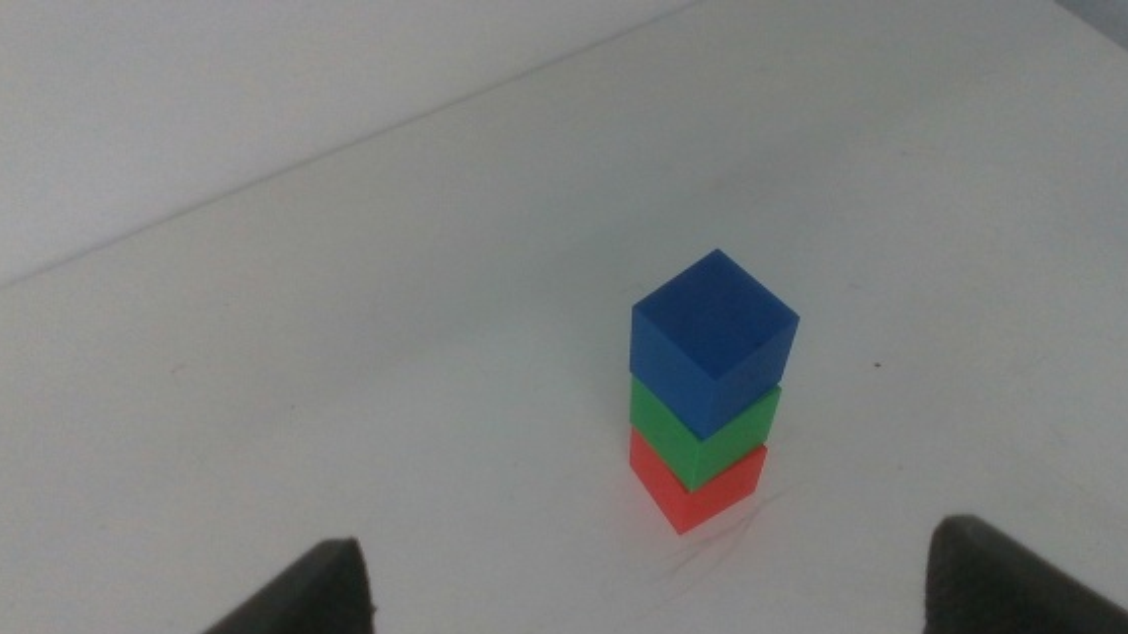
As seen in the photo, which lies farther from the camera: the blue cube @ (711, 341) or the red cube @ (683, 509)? The red cube.
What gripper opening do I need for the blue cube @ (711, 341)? Around 2.6 inches.
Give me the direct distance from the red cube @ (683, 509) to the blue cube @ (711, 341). Around 5.0 inches.
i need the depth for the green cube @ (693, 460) Around 16.5 inches.
